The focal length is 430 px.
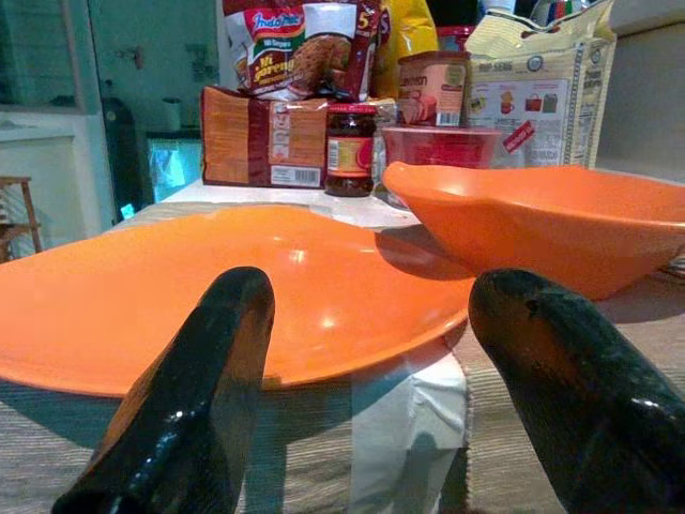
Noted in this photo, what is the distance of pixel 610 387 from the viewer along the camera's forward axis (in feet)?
0.201

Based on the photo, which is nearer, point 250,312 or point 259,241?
point 250,312

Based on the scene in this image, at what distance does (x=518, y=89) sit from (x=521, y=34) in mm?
77

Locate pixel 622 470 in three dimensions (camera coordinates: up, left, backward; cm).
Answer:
(-3.0, -3.8, -5.9)

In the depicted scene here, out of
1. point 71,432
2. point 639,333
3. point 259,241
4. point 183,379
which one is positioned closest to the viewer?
point 183,379

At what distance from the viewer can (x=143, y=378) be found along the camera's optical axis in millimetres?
65

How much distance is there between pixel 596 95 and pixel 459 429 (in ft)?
1.499

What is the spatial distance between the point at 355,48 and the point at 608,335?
52.7 centimetres

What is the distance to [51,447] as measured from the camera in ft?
0.530

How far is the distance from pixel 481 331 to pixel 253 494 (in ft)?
0.401

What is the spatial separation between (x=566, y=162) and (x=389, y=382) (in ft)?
1.380

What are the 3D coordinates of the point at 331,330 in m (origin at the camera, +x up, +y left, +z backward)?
(-0.034, 0.006, -0.190)

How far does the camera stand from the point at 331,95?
21.67 inches

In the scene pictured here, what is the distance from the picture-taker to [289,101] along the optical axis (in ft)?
1.785

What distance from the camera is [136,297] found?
8.40 inches

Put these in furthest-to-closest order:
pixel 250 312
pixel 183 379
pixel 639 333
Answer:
pixel 639 333 → pixel 250 312 → pixel 183 379

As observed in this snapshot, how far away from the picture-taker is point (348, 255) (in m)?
0.277

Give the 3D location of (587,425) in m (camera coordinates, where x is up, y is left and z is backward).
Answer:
(-0.026, -0.036, -0.065)

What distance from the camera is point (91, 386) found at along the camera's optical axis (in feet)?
0.420

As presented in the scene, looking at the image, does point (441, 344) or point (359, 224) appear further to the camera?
point (359, 224)

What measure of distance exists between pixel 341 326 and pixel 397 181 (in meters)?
0.107

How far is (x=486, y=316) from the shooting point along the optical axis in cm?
9.7

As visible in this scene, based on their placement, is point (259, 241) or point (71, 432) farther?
point (259, 241)
